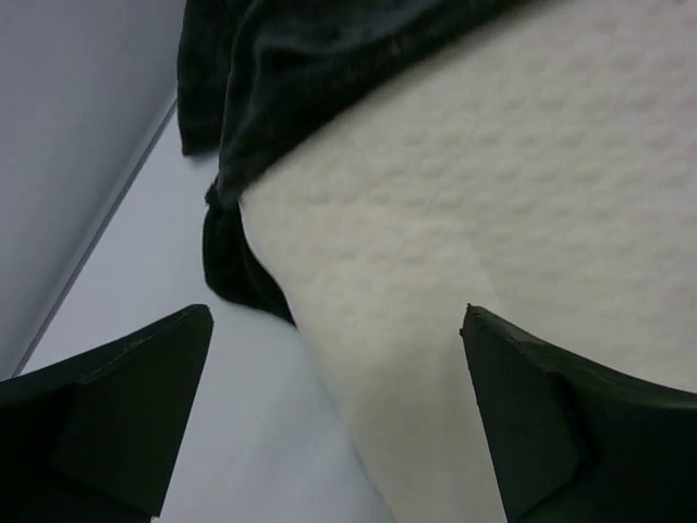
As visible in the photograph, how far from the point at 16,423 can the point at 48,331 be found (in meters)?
0.436

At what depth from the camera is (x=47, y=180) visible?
14.02 inches

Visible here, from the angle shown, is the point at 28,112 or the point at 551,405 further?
the point at 28,112

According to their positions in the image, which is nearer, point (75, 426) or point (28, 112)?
point (75, 426)

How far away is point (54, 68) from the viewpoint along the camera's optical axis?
0.319 metres

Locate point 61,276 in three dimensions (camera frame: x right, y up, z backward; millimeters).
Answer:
(-278, -11, -410)

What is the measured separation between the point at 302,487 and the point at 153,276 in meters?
0.213

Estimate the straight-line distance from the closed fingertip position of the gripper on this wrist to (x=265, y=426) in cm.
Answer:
19.9

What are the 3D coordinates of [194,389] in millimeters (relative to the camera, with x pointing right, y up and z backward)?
(-50, -41, -139)

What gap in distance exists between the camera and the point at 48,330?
0.422 meters

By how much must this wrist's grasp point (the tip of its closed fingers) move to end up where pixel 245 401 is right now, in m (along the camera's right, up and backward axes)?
(-0.071, -0.086, -0.169)

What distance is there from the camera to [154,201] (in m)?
0.378

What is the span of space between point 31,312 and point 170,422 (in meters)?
0.384

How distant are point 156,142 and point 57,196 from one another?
97 millimetres

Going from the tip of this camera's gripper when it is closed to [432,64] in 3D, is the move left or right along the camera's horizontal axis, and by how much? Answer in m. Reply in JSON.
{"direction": "right", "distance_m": 0.043}

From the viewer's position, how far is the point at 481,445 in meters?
0.180

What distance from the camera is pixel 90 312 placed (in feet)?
1.302

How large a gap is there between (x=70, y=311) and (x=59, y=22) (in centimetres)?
25.2

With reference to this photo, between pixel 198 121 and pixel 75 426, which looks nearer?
pixel 75 426

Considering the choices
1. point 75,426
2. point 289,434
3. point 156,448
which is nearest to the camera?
point 75,426

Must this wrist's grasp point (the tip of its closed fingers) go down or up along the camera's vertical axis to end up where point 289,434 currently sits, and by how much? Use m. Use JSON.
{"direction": "down", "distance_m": 0.105}

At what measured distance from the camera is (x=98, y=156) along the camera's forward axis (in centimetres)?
37.7

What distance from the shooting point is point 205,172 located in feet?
1.171

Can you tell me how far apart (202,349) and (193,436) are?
226 millimetres

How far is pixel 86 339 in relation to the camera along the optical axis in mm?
395

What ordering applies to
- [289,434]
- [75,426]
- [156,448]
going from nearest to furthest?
1. [75,426]
2. [156,448]
3. [289,434]

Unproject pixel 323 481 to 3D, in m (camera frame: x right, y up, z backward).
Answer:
(-0.016, -0.146, -0.284)
